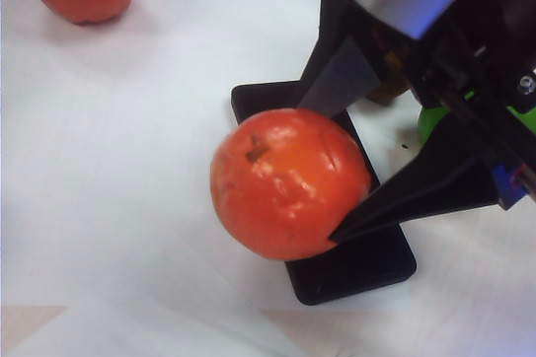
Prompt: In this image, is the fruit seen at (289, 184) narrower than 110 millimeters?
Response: yes

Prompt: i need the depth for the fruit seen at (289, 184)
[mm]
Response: 192 millimeters

